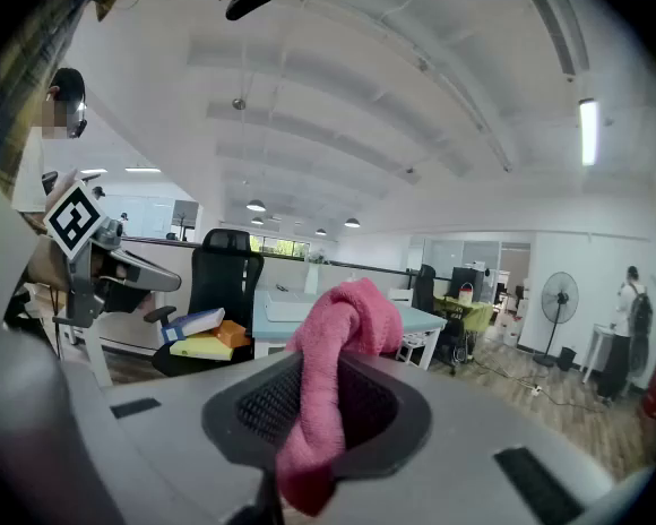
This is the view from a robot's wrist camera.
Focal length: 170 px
> Check which of the spot at pixel (466, 211) and the spot at pixel (423, 138) is farther from the camera.
the spot at pixel (466, 211)
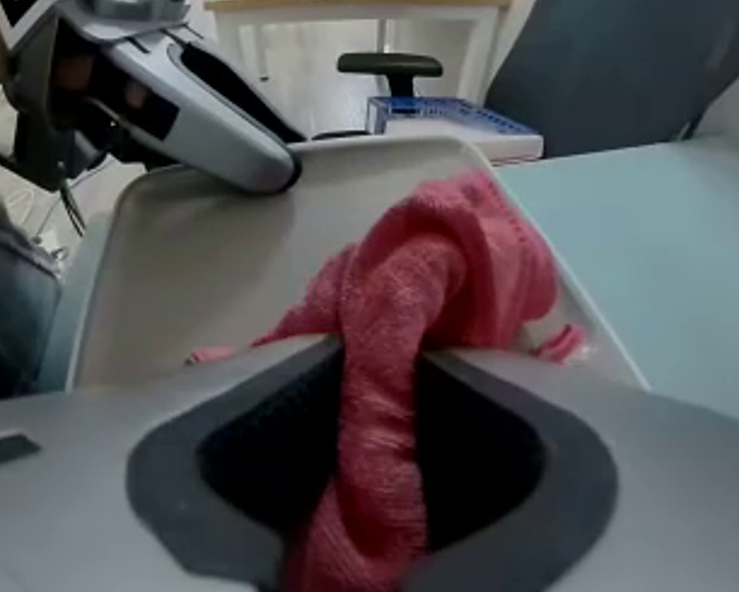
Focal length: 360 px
> Check which of the spot at pixel (252, 10) and the spot at pixel (443, 283) is farther from the camera.
the spot at pixel (252, 10)
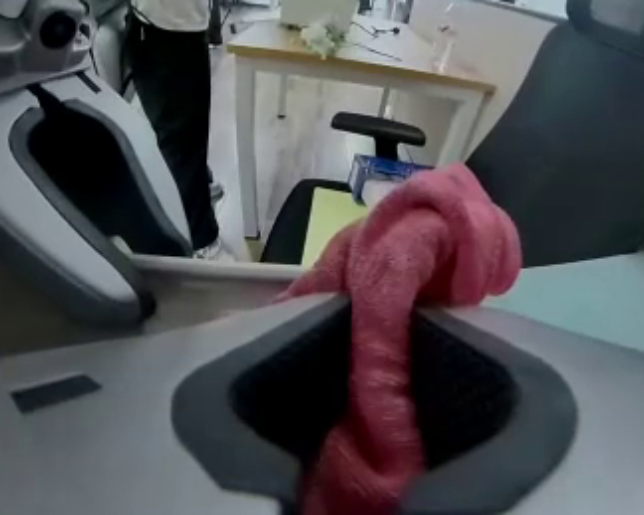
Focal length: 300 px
> Check which of the spot at pixel (593, 197) and the spot at pixel (501, 193) is farther from the camera.
the spot at pixel (501, 193)
